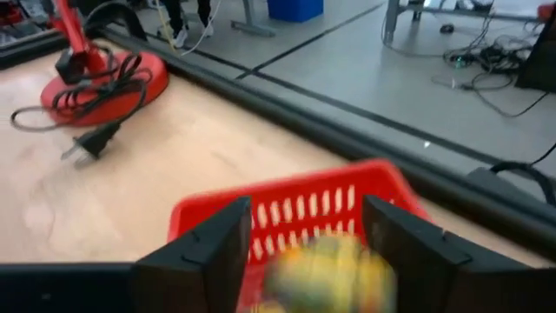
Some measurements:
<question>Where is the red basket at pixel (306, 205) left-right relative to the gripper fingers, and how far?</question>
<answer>Right by 0.3 cm.</answer>
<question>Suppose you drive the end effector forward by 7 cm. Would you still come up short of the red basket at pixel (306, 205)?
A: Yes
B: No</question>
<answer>B</answer>
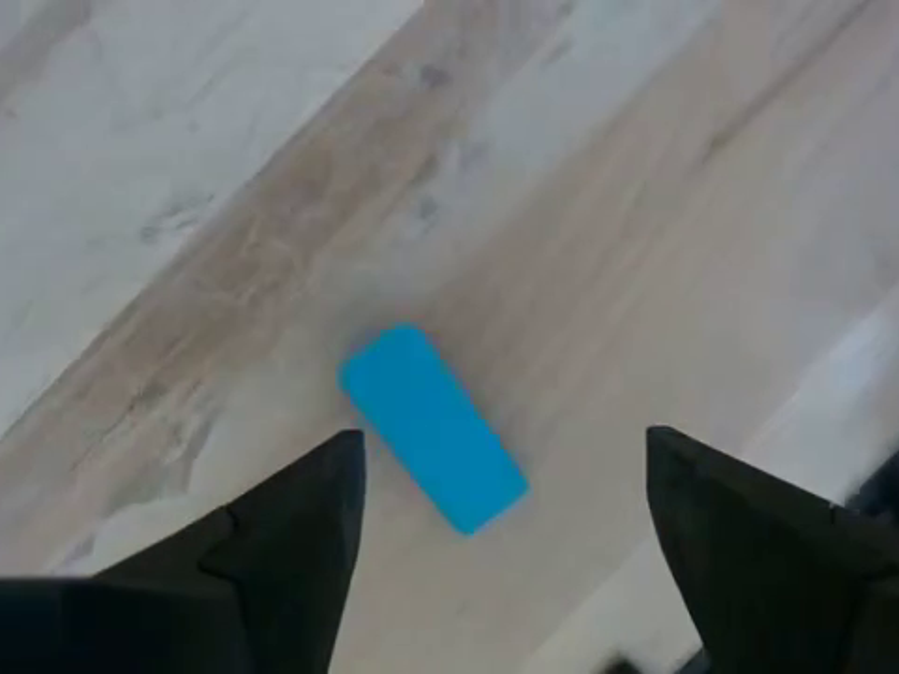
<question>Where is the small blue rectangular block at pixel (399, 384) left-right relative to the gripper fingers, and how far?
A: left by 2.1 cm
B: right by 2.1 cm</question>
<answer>A</answer>
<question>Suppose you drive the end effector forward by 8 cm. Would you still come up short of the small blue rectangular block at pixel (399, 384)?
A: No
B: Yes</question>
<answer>A</answer>
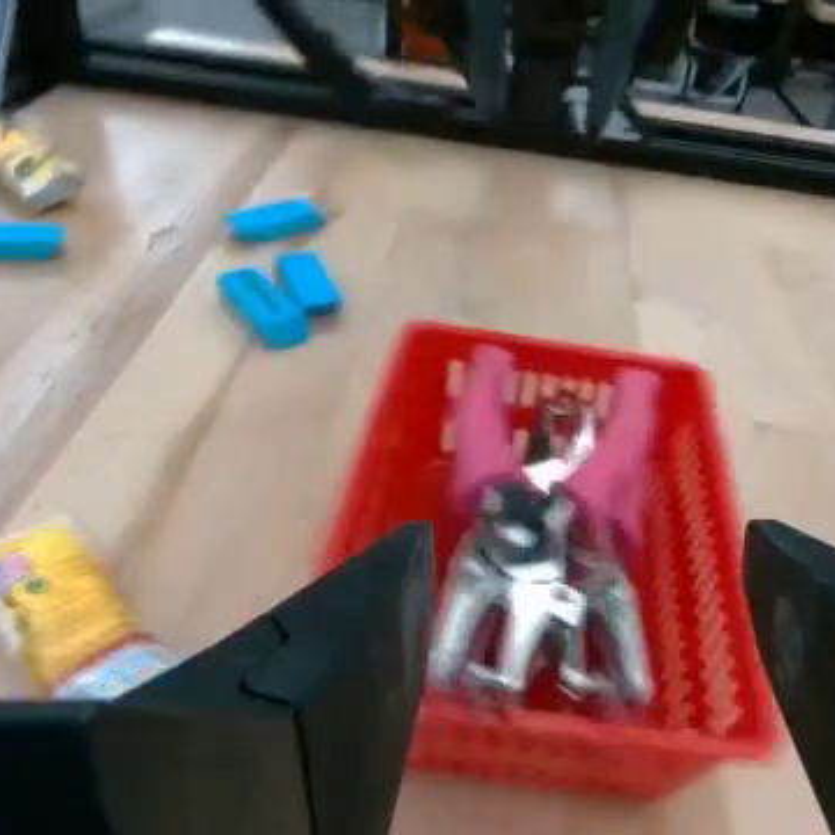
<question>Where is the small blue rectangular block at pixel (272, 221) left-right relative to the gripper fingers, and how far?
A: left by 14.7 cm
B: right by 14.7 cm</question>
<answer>A</answer>
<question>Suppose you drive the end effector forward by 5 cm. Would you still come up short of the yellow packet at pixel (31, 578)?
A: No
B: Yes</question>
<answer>B</answer>
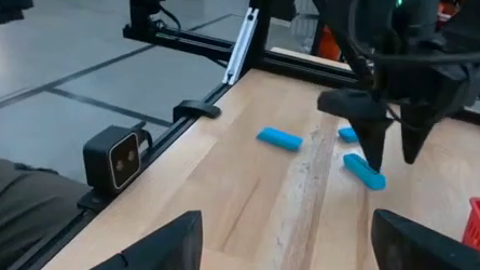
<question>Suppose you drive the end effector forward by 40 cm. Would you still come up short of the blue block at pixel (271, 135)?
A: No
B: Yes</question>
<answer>A</answer>
